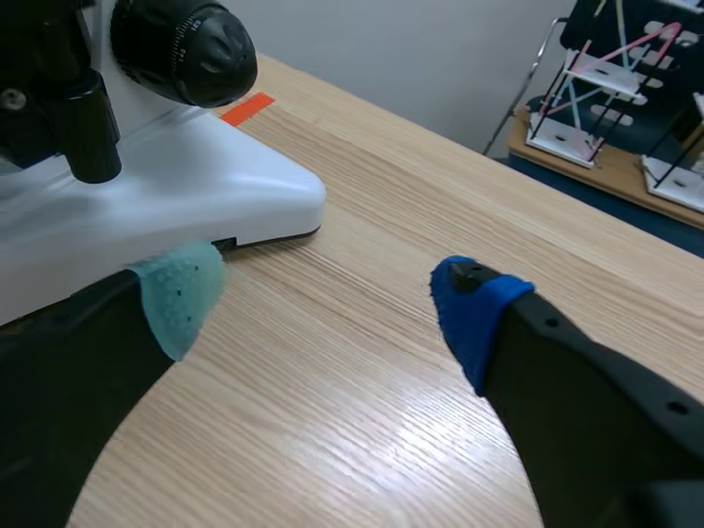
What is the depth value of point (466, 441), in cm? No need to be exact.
That's 25 centimeters.

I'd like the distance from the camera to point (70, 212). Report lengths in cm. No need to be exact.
The depth is 22 centimeters.

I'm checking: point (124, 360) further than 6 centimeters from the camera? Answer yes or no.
Yes

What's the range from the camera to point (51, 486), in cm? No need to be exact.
Around 8 centimeters.

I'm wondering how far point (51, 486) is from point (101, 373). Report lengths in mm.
~22 millimeters

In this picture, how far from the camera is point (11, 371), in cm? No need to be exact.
Approximately 7 centimeters.

